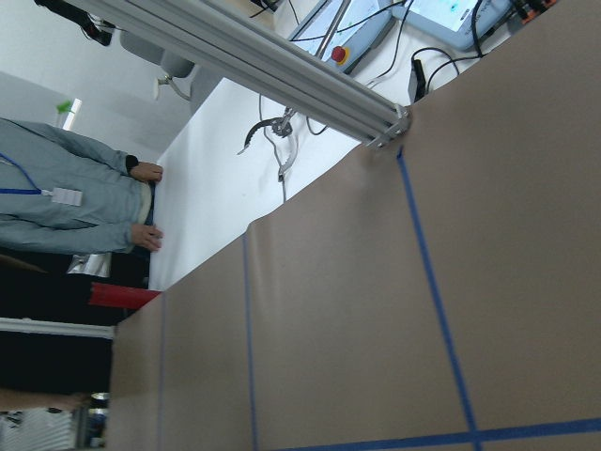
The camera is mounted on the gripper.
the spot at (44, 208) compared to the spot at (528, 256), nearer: spot at (528, 256)
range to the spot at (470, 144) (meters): 0.501
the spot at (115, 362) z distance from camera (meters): 1.345
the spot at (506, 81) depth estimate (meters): 0.481
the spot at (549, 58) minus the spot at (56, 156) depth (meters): -1.034
